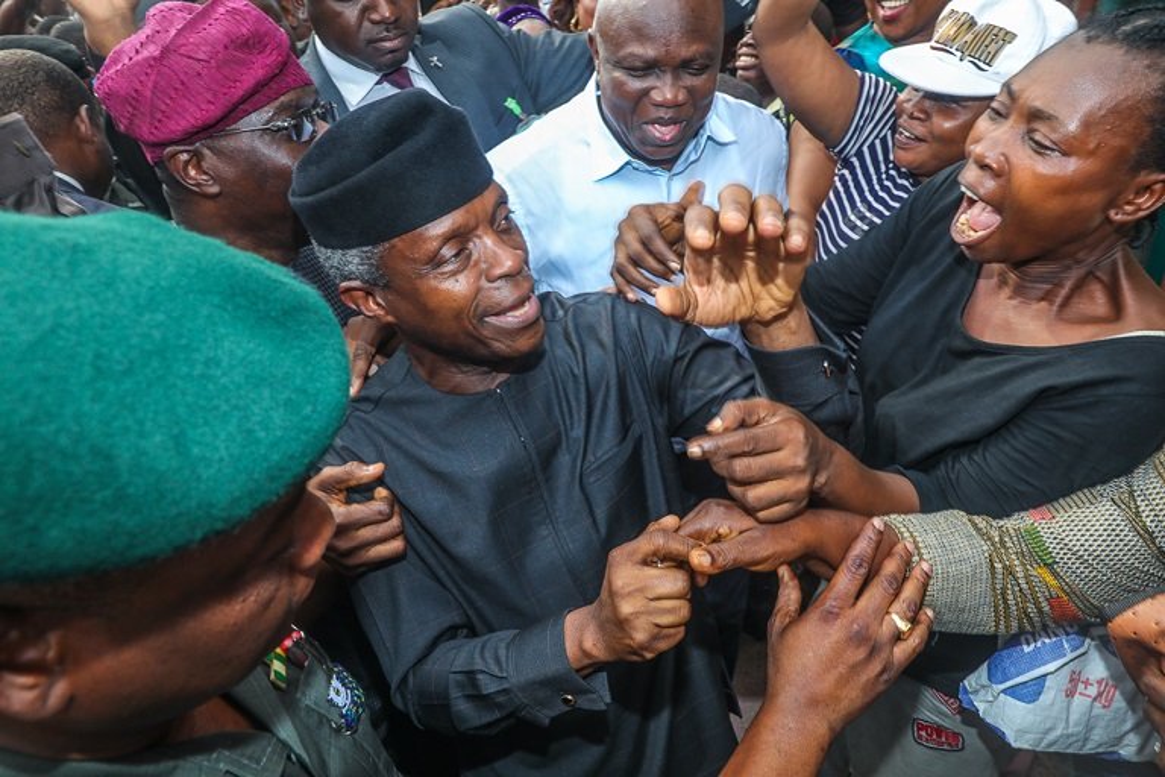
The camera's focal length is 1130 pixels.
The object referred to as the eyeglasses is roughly 0.18 m long.
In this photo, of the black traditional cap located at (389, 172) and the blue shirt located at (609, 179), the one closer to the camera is the black traditional cap.
